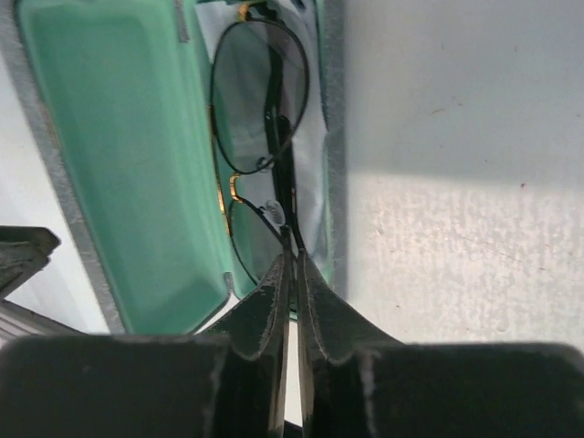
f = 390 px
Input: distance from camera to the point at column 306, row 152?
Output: about 16.7 cm
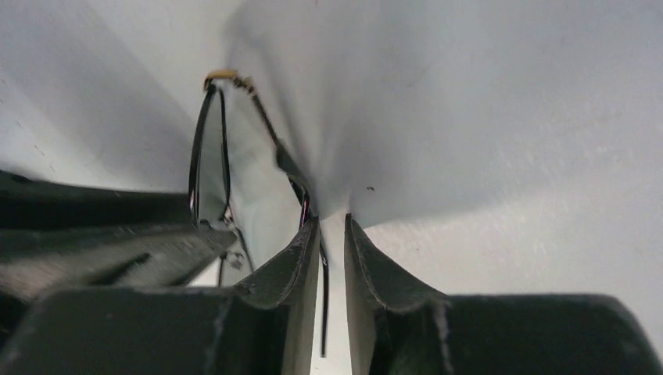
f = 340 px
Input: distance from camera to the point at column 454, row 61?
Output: about 10.1 cm
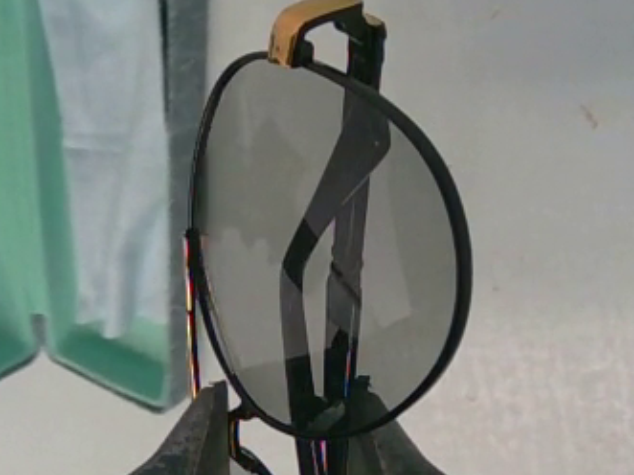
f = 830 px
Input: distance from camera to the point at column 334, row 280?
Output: about 13.0 cm
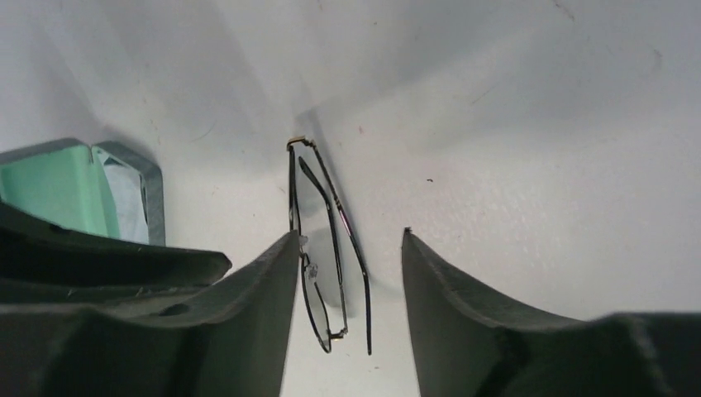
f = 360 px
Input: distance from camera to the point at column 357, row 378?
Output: about 28.7 cm
